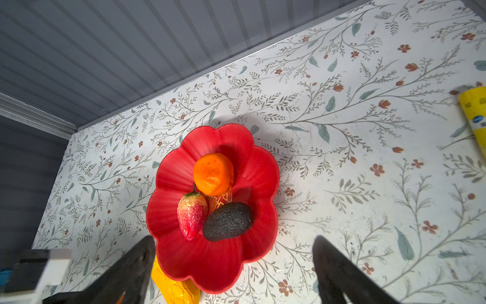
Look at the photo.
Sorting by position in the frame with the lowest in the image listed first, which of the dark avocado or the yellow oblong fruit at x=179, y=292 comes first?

the yellow oblong fruit

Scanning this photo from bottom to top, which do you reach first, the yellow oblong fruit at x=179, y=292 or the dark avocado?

the yellow oblong fruit

